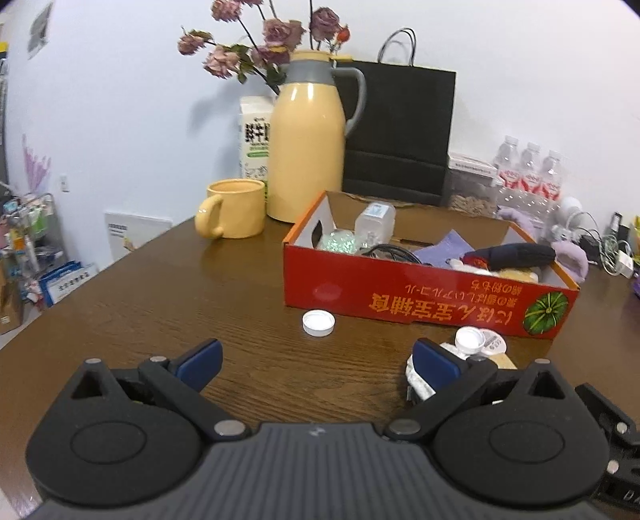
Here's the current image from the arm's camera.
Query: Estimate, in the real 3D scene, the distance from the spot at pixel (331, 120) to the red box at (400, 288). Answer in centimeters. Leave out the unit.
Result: 33
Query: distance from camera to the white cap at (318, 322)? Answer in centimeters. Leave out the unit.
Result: 27
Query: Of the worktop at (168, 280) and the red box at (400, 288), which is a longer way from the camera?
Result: worktop
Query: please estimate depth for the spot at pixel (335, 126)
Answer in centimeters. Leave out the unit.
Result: 46
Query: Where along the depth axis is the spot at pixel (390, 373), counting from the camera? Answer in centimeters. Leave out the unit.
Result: 23
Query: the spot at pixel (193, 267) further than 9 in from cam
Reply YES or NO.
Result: YES.
